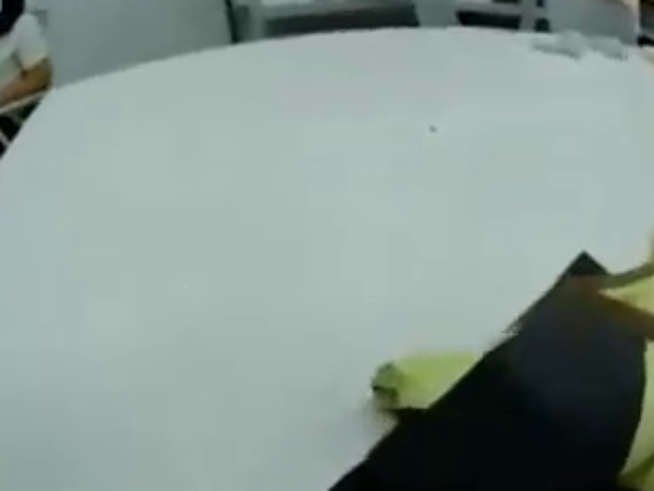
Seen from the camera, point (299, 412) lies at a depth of 20.5 centimeters.
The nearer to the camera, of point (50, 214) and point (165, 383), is point (165, 383).
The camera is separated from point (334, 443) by 19.1 centimeters.
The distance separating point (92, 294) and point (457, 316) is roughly 22.4 centimeters.
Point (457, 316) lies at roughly 25.3 centimeters from the camera.
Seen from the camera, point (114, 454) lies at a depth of 18.4 centimeters.
